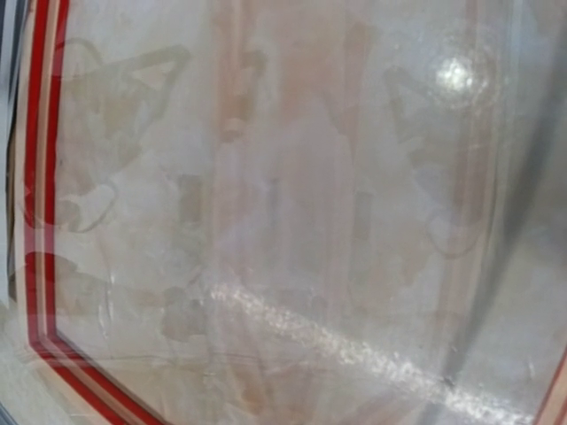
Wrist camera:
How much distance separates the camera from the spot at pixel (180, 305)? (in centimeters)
I'd say 22.3 centimeters.

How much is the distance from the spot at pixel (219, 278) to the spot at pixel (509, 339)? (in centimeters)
Somewhere around 12.5 centimeters.

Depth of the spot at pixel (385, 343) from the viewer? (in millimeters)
Its depth is about 160 millimeters.

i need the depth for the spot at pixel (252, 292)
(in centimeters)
Looks like 19.4 centimeters.

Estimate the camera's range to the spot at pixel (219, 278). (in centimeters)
About 20.5 centimeters from the camera.

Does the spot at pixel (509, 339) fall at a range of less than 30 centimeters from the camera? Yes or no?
Yes

